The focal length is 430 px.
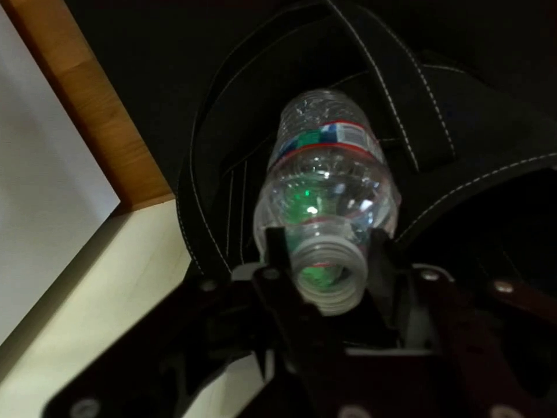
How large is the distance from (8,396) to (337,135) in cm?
79.8

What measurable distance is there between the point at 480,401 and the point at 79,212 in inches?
42.60

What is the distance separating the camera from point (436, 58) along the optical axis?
525 millimetres

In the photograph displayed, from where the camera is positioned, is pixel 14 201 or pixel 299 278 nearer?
pixel 299 278

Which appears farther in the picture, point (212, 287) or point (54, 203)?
point (54, 203)

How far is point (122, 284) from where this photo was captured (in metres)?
0.897

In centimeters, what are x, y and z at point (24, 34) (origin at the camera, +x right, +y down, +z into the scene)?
(-62.2, -42.7, 99.9)

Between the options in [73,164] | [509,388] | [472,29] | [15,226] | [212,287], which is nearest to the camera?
[509,388]

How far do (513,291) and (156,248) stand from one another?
0.934 metres

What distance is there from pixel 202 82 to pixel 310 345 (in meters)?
0.537

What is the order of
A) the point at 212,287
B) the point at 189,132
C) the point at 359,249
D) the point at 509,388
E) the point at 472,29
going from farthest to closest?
the point at 189,132 > the point at 472,29 > the point at 359,249 > the point at 212,287 > the point at 509,388

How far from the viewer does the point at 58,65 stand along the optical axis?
3.406ft

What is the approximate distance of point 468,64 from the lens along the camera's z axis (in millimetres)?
536

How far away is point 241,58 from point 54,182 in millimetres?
667

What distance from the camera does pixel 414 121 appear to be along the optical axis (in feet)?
1.043

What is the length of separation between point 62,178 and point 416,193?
936mm

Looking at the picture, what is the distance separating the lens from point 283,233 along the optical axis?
0.159 meters

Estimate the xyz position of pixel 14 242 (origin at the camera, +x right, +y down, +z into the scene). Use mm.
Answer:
(-535, 69, 826)

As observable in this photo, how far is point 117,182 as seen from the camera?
3.948 feet

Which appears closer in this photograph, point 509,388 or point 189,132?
point 509,388

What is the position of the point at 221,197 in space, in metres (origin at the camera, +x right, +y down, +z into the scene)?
(-0.077, -0.016, 0.565)

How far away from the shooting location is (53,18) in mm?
978

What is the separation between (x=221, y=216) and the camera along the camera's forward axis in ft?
1.735
